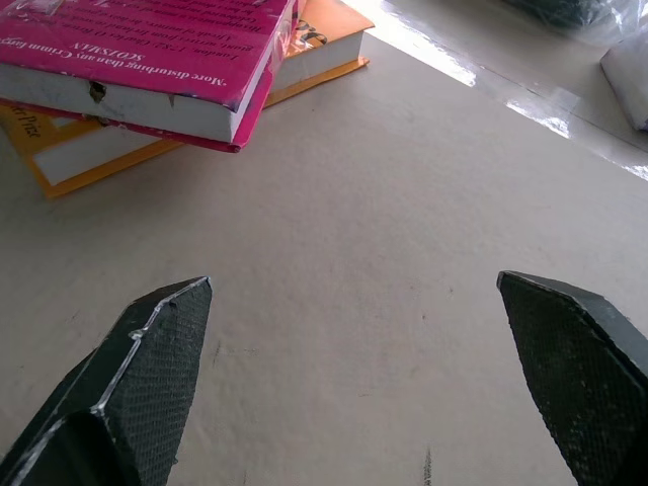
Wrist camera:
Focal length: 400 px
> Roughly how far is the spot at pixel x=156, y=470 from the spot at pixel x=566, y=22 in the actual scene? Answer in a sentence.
It comes to 0.440 m.
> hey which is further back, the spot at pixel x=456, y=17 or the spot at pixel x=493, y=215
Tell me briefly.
The spot at pixel x=456, y=17, by depth.
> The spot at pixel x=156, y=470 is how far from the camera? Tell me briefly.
About 0.068 m from the camera.
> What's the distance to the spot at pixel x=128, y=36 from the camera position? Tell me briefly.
Somewhere near 0.174 m.
